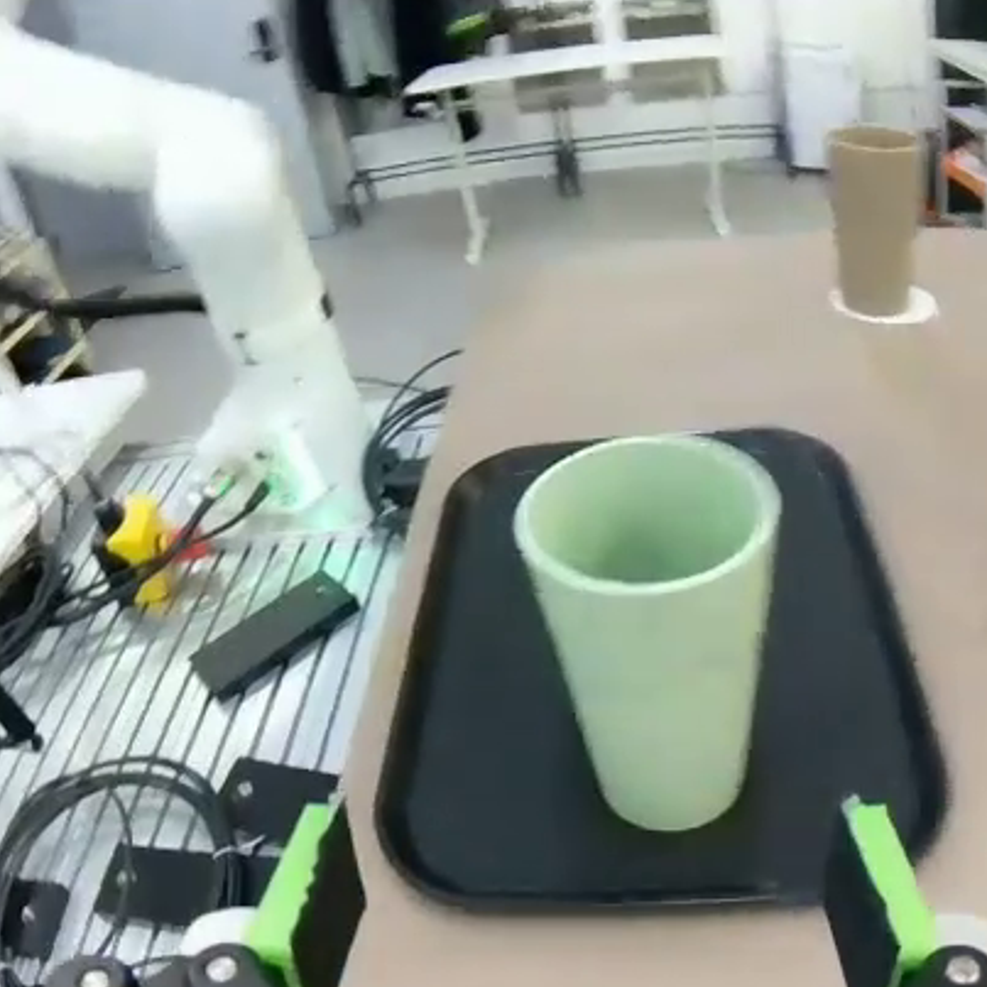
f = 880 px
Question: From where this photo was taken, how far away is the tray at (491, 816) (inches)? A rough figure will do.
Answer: 16 in.

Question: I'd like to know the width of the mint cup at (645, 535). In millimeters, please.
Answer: 79 mm.

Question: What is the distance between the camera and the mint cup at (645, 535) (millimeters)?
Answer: 344 mm.

